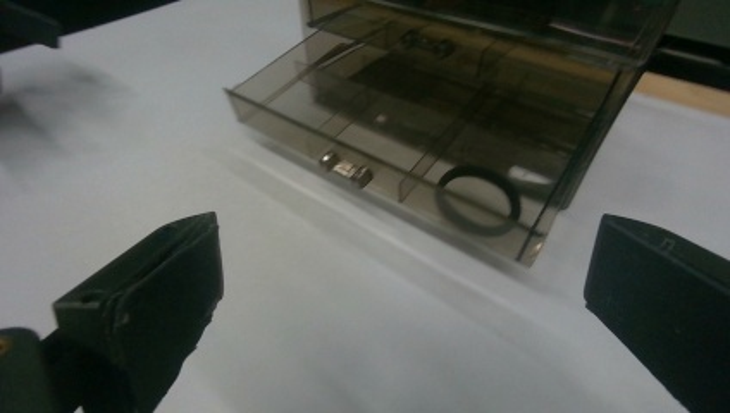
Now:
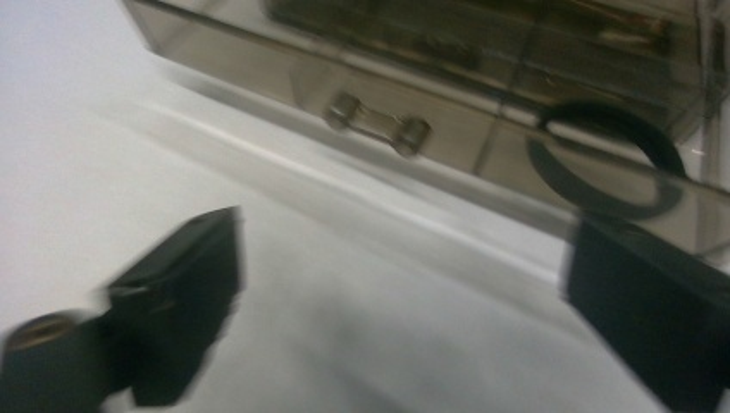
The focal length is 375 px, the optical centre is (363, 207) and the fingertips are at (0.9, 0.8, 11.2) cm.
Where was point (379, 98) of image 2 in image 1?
[349, 157]
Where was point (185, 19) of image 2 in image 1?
[256, 107]
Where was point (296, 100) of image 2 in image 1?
[309, 154]
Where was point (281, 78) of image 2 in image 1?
[302, 142]
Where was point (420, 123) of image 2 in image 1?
[367, 170]
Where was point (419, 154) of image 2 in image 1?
[366, 188]
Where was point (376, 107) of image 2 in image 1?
[346, 161]
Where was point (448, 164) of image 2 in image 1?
[385, 196]
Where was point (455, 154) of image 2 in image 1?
[388, 190]
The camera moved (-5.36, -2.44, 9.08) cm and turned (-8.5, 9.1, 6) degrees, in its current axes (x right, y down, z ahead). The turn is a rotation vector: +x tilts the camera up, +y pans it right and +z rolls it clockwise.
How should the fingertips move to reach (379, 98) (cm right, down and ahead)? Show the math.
Match in image 1: (349, 157)
Lens distortion: small
With the camera's turn undone = (349, 157) rotated by (8.5, -9.1, -6) degrees = (279, 102)
Disparity in x = 279 - 379 = -100 px
Pixels from centre = 279 - 363 = -84 px
Depth = (focal length * move right - pixels from centre * move ahead) / disparity = (375 * (-5.36) - (-84) * 9.08) / (-100) = (-2010 - (-762.72)) / (-100) = -1247.28 / (-100) = 12.5 cm
Right of the camera = (x - centre x) * depth / focal length = (379 - 363) * 12.5 / 375 = 0.5 cm
Down from the camera = (y - centre y) * depth / focal length = (98 - 207) * 12.5 / 375 = -3.6 cm
From the fingertips = (right, down, depth) - fingertips = (0.5, -3.6, 12.5) - (0.9, 0.8, 11.2) = (-0.4, -4.4, 1.3) cm
Is that point where the fingertips would close? no
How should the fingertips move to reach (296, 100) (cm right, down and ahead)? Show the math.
Match in image 1: (309, 154)
Lens distortion: small
With the camera's turn undone = (309, 154) rotated by (8.5, -9.1, -6) degrees = (235, 102)
Disparity in x = 235 - 296 = -61 px
Pixels from centre = 235 - 363 = -128 px
Depth = (focal length * move right - pixels from centre * move ahead) / disparity = (375 * (-5.36) - (-128) * 9.08) / (-61) = (-2010 - (-1162.24)) / (-61) = -847.76 / (-61) = 13.9 cm
Right of the camera = (x - centre x) * depth / focal length = (296 - 363) * 13.9 / 375 = -2.5 cm
Down from the camera = (y - centre y) * depth / focal length = (100 - 207) * 13.9 / 375 = -4.0 cm
From the fingertips = (right, down, depth) - fingertips = (-2.5, -4.0, 13.9) - (0.9, 0.8, 11.2) = (-3.4, -4.8, 2.7) cm
Is that point where the fingertips would close? no
